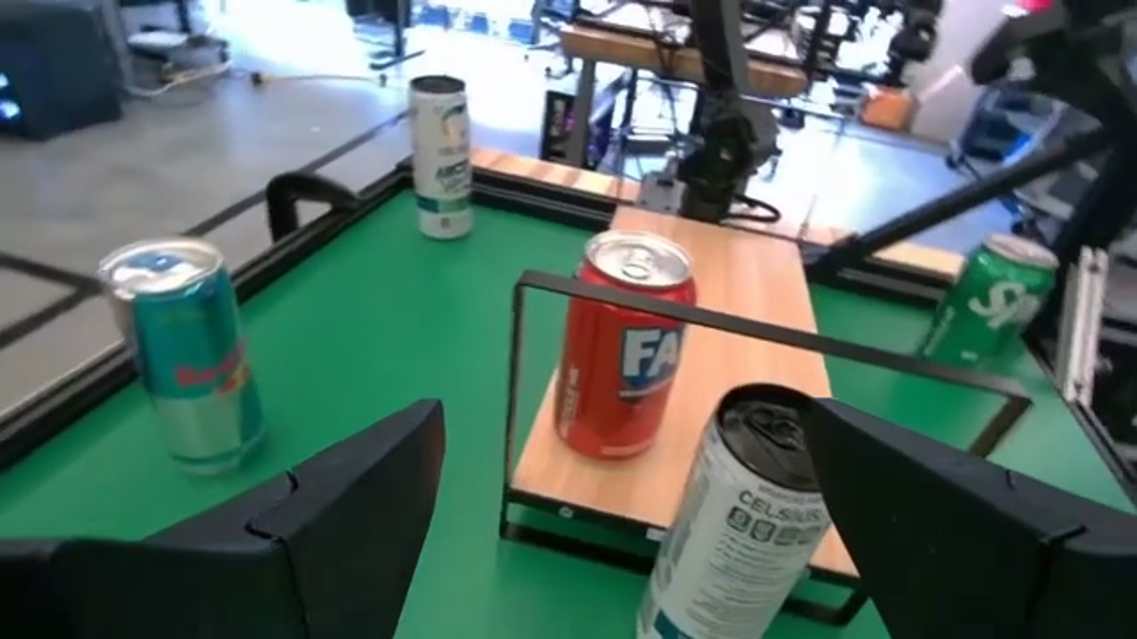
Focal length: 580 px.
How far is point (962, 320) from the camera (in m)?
0.51
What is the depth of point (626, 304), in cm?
23.2
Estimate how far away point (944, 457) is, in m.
0.08
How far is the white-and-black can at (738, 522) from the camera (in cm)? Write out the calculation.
True span ≈ 5.2 cm
Opposite edges: (681, 501), (815, 551)
Apparent span = √((815 − 681)² + (551 − 501)²) = 143 px
Distance = focal length × true span / apparent span = 580 × 5.2 / 143 = 21.1 cm
